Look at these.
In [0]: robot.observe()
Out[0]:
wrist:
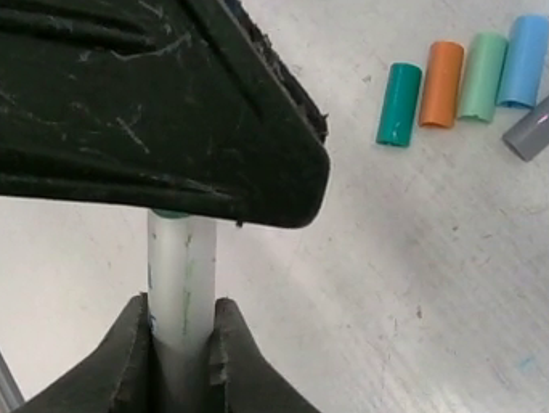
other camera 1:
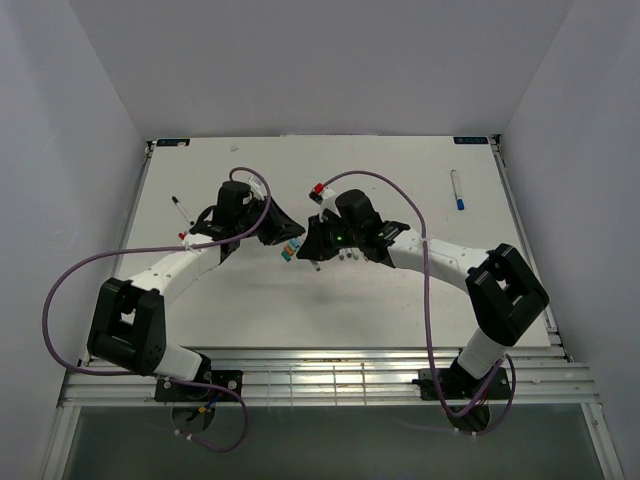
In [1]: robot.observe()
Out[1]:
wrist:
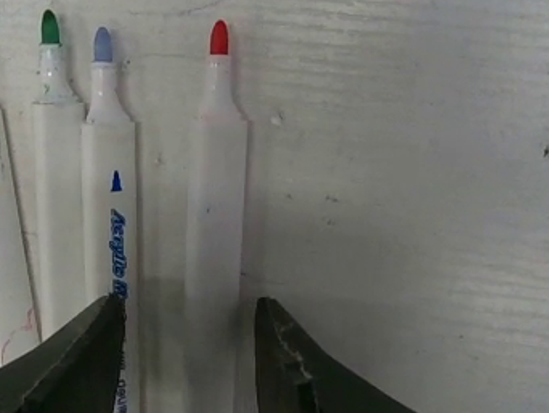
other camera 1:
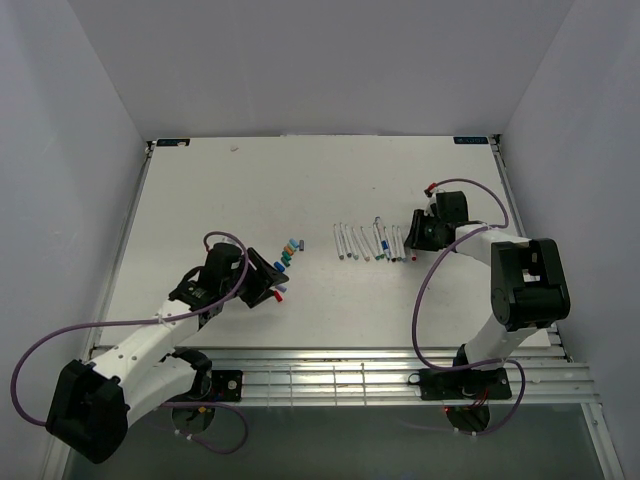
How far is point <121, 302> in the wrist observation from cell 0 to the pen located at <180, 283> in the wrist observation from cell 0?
around 8.1 in

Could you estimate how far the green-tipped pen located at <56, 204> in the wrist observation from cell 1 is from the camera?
around 5.7 in

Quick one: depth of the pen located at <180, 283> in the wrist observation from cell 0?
around 4.5 in

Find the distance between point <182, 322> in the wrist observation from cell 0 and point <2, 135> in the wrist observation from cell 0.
around 1.8 in

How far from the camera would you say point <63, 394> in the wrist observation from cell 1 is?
around 3.6 in

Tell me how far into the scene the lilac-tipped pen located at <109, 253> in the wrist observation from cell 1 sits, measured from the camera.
around 5.8 in

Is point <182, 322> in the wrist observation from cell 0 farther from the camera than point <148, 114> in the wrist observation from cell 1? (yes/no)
no

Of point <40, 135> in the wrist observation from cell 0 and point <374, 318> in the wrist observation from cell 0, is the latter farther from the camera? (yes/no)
yes

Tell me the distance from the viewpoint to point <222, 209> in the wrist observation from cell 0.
around 3.8 in

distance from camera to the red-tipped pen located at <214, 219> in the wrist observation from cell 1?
around 5.6 in

